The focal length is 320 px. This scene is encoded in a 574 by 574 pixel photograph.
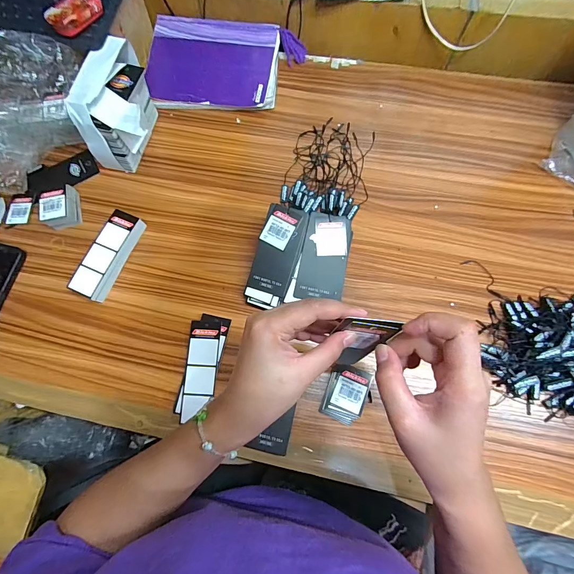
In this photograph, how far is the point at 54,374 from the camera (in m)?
0.386

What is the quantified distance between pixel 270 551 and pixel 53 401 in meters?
0.317

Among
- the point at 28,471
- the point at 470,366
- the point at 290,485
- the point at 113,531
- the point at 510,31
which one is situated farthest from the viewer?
the point at 510,31

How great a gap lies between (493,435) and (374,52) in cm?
58.3

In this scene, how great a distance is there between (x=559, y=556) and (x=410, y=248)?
0.814 metres

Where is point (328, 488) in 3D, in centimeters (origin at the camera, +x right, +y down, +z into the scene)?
(5.5, 27.4, 43.5)

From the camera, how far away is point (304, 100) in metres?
0.522

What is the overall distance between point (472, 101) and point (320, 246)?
13.71 inches

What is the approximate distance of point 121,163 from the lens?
17.94 inches

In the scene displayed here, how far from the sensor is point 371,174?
1.552 ft

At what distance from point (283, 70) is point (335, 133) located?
14.9 cm

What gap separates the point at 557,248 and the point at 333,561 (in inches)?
18.17

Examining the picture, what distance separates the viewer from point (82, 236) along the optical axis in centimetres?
44.7

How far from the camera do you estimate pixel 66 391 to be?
0.382m

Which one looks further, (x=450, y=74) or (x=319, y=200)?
(x=450, y=74)

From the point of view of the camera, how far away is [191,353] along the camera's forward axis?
1.249 feet

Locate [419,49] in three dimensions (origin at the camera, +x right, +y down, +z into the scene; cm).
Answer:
(20.8, -37.4, 52.6)

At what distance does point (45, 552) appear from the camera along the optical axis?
0.234m

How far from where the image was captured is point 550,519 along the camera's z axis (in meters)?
0.347

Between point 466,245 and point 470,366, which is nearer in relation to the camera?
point 470,366

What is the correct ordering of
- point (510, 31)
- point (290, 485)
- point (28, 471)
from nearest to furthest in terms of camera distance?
point (28, 471), point (290, 485), point (510, 31)

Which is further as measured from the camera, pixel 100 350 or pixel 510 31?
pixel 510 31

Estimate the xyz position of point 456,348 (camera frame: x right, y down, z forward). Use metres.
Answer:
(0.100, 0.037, 0.195)
